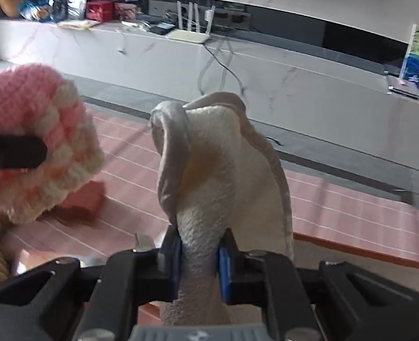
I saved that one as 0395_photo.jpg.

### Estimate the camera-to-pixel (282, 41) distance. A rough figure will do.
1.6m

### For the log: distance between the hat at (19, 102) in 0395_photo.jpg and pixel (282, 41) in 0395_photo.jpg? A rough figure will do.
1.7m

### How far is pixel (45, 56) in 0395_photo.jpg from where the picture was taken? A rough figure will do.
2.0m

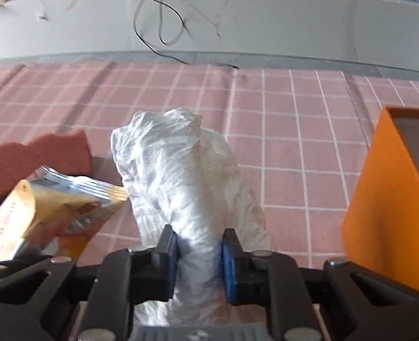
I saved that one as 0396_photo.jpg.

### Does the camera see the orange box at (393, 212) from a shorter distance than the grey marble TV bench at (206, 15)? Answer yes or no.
yes

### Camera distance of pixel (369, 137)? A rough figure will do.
0.4m

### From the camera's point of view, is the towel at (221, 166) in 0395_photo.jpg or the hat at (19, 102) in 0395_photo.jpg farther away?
the hat

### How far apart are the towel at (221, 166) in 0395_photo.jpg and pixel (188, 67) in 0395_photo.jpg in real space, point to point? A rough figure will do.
1.6m

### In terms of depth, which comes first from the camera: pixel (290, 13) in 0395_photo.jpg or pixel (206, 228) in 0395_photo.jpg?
pixel (206, 228) in 0395_photo.jpg

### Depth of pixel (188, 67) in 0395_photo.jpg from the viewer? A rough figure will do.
1.6m

